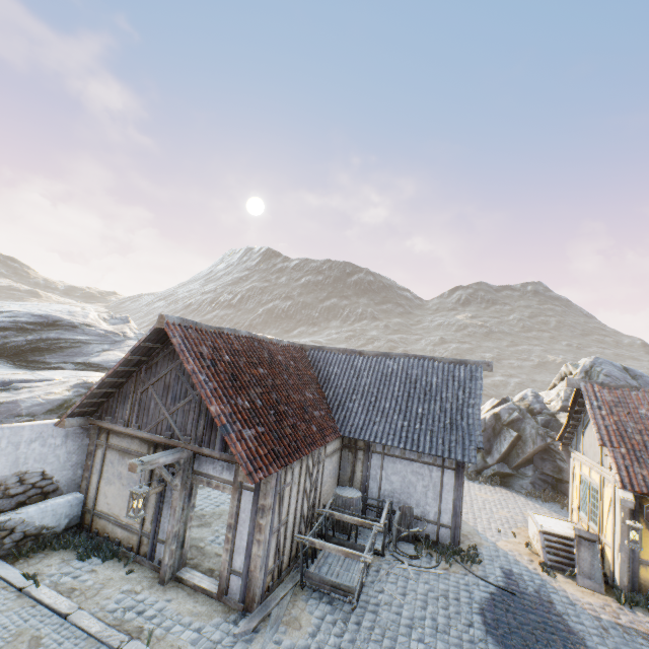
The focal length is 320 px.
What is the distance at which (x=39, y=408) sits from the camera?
11031 millimetres

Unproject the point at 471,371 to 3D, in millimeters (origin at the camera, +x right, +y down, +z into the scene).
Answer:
(5426, 1746, 12016)

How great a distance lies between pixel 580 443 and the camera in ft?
40.3

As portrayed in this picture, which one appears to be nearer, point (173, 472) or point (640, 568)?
point (173, 472)

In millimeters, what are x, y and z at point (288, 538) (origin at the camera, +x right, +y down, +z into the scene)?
(-907, 5401, 8172)

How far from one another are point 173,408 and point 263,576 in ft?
14.0

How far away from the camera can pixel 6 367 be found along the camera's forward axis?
16297 mm

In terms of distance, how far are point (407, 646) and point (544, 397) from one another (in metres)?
17.4

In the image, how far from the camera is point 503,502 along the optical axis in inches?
586

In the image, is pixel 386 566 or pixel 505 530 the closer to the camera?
pixel 386 566

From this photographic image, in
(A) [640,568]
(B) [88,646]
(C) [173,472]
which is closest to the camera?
(B) [88,646]

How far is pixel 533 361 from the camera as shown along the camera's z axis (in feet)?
228

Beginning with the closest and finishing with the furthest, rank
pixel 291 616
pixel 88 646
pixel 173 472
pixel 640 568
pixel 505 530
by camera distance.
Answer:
1. pixel 88 646
2. pixel 291 616
3. pixel 173 472
4. pixel 640 568
5. pixel 505 530

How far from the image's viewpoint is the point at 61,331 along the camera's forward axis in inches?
800

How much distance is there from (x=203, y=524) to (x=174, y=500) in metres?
3.26

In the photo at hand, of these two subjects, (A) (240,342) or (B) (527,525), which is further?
(B) (527,525)

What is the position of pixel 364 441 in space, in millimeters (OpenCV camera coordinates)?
(1447, 4233, 11727)

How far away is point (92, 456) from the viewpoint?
9023 mm

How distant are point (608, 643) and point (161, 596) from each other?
389 inches

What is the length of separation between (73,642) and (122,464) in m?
3.59

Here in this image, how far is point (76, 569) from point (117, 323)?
2058 cm

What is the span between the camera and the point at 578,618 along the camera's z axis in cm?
788

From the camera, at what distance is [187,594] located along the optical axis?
23.4ft
